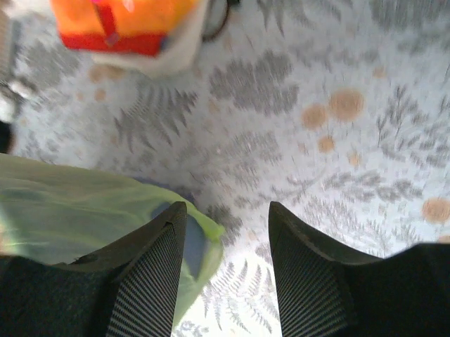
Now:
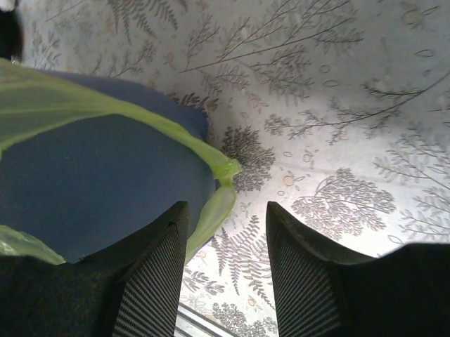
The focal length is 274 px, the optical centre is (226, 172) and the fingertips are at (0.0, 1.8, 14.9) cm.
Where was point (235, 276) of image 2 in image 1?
[218, 314]
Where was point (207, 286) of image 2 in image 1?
[193, 331]
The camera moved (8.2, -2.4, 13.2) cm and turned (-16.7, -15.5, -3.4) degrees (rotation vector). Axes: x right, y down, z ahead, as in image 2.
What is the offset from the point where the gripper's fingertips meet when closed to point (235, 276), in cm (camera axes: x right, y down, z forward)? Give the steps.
Match in image 1: (218, 314)
Lens distortion: small
With the camera's turn undone = (218, 314) rotated by (16.7, 15.5, 3.4) degrees = (285, 227)
Disparity in x = 285 − 235 = 50 px
Pixels from centre = 285 − 226 = 59 px
Depth = (focal length × move right − pixels from centre × move ahead) ÷ disparity = (274 × 8.2 − 59 × 13.2) ÷ 50 = (2246.8 − 778.8) ÷ 50 = 1468 ÷ 50 = 29.4 cm
Right of the camera ≈ 1.1 cm
Down from the camera ≈ 11.3 cm
From the fingertips = (right, down, depth) − fingertips = (1.1, 11.3, 29.4) − (0.0, 1.8, 14.9) = (1.1, 9.5, 14.5) cm
Between the fingers? no
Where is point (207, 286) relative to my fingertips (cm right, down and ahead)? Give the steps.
Match in image 1: (193, 331)
Lens distortion: small
With the camera's turn undone = (193, 331) rotated by (16.7, 15.5, 3.4) degrees = (261, 237)
Disparity in x = 261 − 207 = 54 px
Pixels from centre = 261 − 226 = 35 px
Depth = (focal length × move right − pixels from centre × move ahead) ÷ disparity = (274 × 8.2 − 35 × 13.2) ÷ 54 = (2246.8 − 462) ÷ 54 = 1784.8 ÷ 54 = 33.1 cm
Right of the camera = (x − centre x) × depth ÷ focal length = (207 − 226) × 33.1 ÷ 274 = -2.3 cm
Down from the camera = (y − centre y) × depth ÷ focal length = (286 − 172) × 33.1 ÷ 274 = 13.8 cm
From the fingertips = (right, down, depth) − fingertips = (-2.3, 13.8, 33.1) − (0.0, 1.8, 14.9) = (-2.3, 12.0, 18.2) cm
Between the fingers? no
